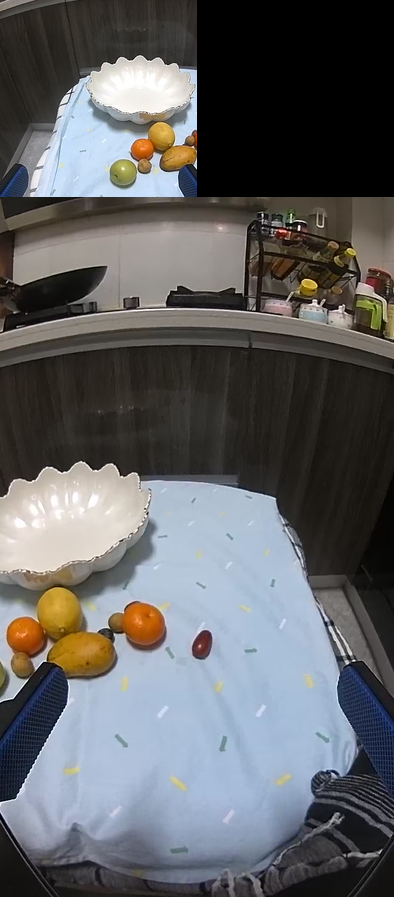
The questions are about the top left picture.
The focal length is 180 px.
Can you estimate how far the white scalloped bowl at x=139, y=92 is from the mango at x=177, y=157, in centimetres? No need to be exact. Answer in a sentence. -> Going straight from the mango at x=177, y=157 to the white scalloped bowl at x=139, y=92 covers 26 centimetres.
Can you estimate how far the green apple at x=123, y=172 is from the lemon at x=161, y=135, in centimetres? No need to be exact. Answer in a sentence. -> Going straight from the lemon at x=161, y=135 to the green apple at x=123, y=172 covers 11 centimetres.
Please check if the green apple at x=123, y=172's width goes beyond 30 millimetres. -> yes
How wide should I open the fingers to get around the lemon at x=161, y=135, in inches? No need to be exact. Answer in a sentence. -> A grasp on the lemon at x=161, y=135 requires a jaw opening of about 2 inches.
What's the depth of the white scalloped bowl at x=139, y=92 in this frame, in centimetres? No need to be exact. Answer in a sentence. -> From where the picture was taken, the white scalloped bowl at x=139, y=92 is about 53 centimetres away.
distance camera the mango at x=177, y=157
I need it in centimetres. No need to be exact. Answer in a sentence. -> The camera is separated from the mango at x=177, y=157 by 32 centimetres.
